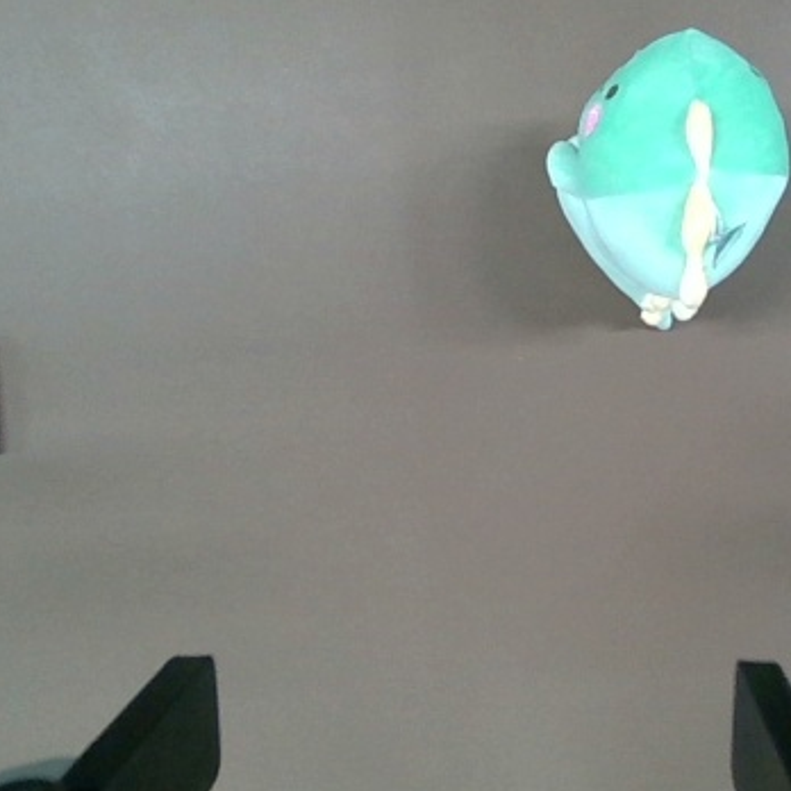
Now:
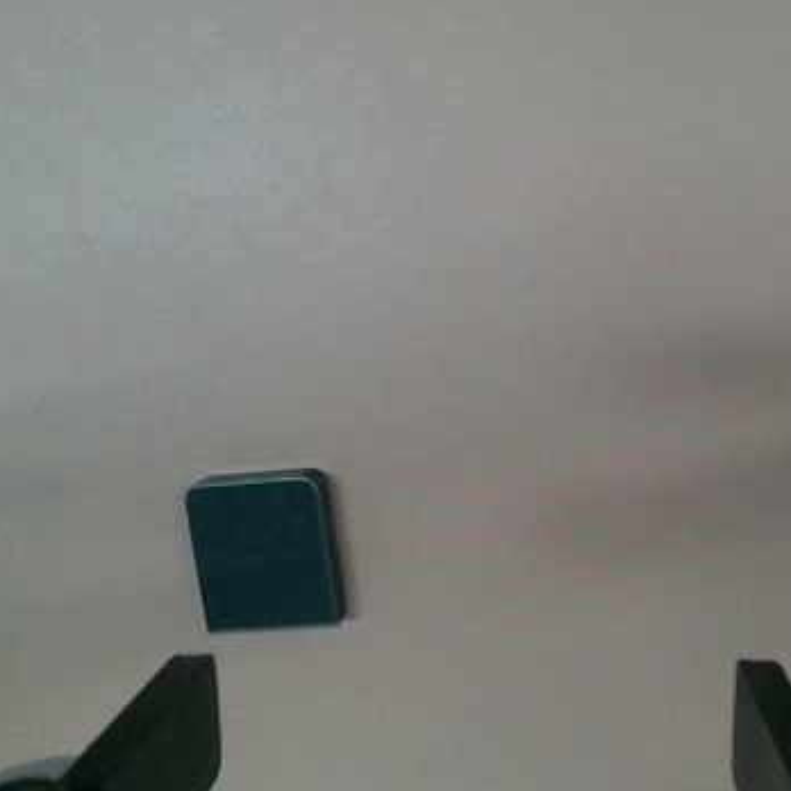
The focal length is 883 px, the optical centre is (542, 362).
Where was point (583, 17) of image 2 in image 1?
[197, 17]
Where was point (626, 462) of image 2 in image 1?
[210, 356]
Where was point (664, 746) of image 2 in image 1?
[229, 579]
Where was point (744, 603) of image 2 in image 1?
[293, 474]
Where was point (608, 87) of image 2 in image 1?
[212, 72]
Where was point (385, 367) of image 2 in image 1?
[34, 262]
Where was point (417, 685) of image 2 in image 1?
[44, 511]
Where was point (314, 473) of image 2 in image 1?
out of view
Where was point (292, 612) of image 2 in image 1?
out of view
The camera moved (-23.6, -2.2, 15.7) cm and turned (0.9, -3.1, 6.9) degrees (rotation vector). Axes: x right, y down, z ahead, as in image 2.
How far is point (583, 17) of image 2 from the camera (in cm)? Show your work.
In image 1: (197, 17)
Lens distortion: small
Without the rotation = (197, 17) rotated by (-0.9, 3.1, -6.9) degrees = (216, 80)
Parallax in x = 216 - 583 = -367 px
Pixels from centre = 216 - 542 = -326 px
Depth = (focal length * move right - pixels from centre * move ahead) / parallax = (883 * (-23.6) - (-326) * 15.7) / (-367) = (-20838.8 - (-5118.2)) / (-367) = -15720.6 / (-367) = 42.8 cm
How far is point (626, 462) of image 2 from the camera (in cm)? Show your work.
In image 1: (210, 356)
Lens distortion: small
Without the rotation = (210, 356) rotated by (-0.9, 3.1, -6.9) degrees = (266, 406)
Parallax in x = 266 - 626 = -360 px
Pixels from centre = 266 - 542 = -276 px
Depth = (focal length * move right - pixels from centre * move ahead) / parallax = (883 * (-23.6) - (-276) * 15.7) / (-360) = (-20838.8 - (-4333.2)) / (-360) = -16505.6 / (-360) = 45.8 cm
